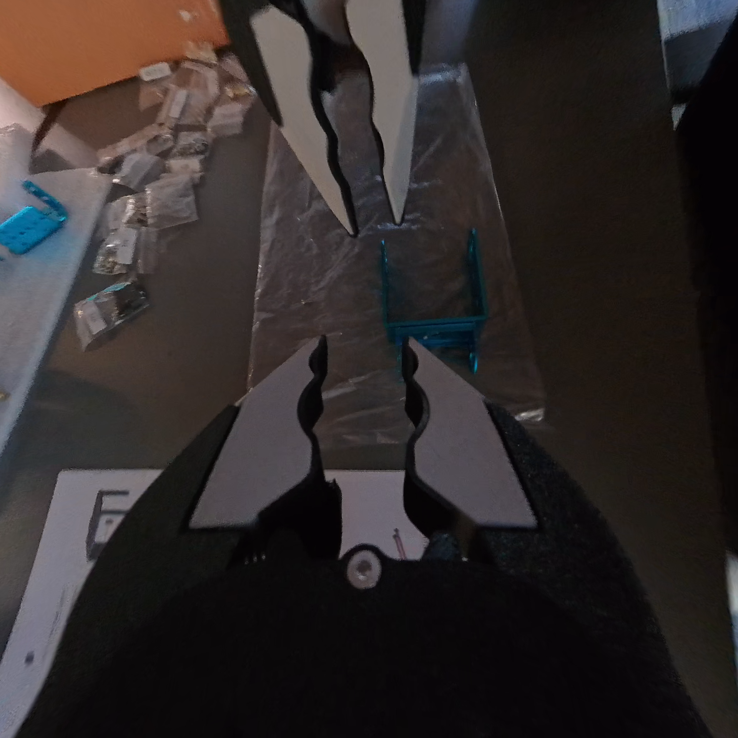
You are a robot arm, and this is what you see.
[request] how far away is the white instruction sheet located at (60,539) from the camera in this shot
[reply] 194 millimetres.
[request] How far away does the orange box located at (100,40) sit from the point where this was shot?
[reply] 310 millimetres.
[request] How far away from the viewer does the blue U-shaped metal bracket located at (436,328) sit?
[reply] 171 millimetres.
